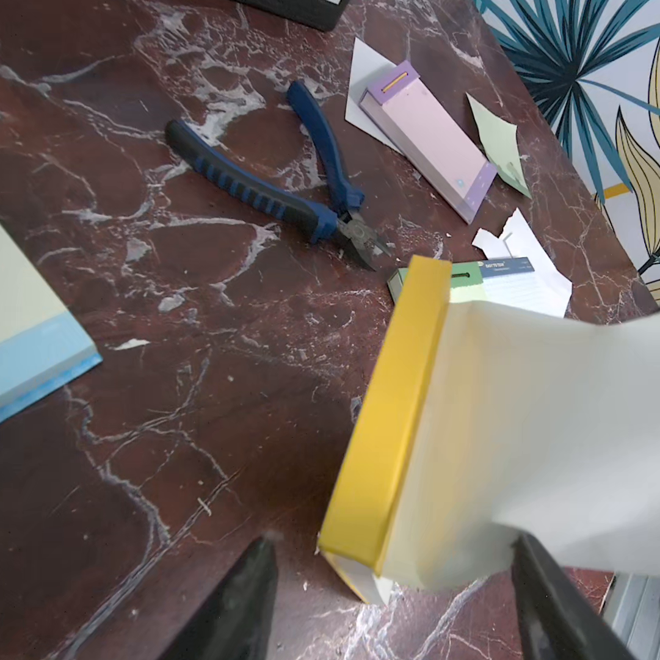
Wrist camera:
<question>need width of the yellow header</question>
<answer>1.6 centimeters</answer>
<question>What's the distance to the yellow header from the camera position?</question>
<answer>9.9 centimeters</answer>
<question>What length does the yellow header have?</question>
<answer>9.0 centimeters</answer>
